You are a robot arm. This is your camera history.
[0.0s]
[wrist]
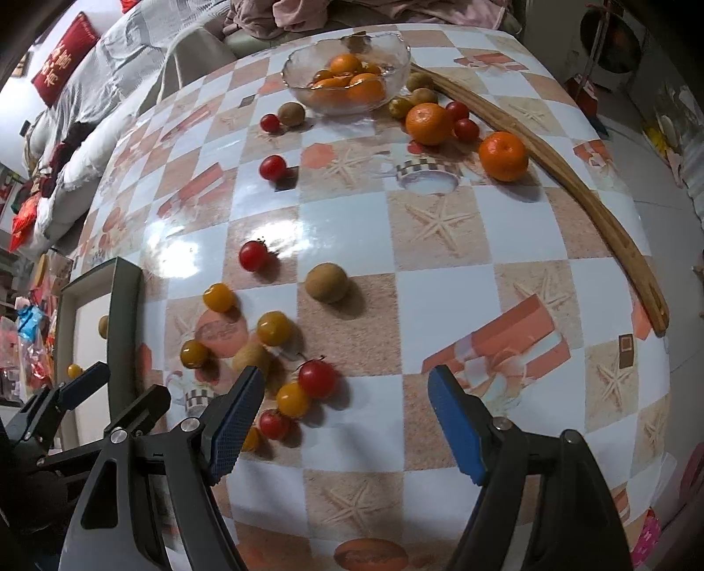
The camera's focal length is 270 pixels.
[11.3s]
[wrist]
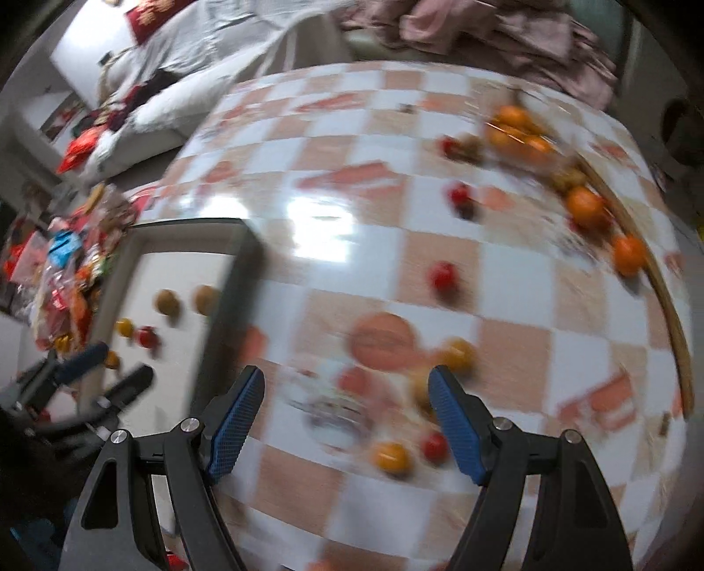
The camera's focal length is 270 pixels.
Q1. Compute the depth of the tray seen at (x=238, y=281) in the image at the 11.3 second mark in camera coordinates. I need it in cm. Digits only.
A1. 20.9

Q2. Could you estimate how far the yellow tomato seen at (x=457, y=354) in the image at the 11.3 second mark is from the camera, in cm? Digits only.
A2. 15.6

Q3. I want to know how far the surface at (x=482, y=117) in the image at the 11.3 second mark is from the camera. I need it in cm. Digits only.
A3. 23.5

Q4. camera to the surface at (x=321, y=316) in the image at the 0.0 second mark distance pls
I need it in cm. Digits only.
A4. 17.4

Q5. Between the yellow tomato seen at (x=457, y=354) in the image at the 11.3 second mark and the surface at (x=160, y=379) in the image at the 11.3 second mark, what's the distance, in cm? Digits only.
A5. 25.7

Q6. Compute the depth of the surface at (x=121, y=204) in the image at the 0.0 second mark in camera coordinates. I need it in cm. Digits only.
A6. 27.5

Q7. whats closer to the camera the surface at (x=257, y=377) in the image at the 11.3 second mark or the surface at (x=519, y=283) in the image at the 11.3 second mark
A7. surface at (x=257, y=377) in the image at the 11.3 second mark

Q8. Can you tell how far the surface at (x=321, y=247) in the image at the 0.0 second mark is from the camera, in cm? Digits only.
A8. 18.6

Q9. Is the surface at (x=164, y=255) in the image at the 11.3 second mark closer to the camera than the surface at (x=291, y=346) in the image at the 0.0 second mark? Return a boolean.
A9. False

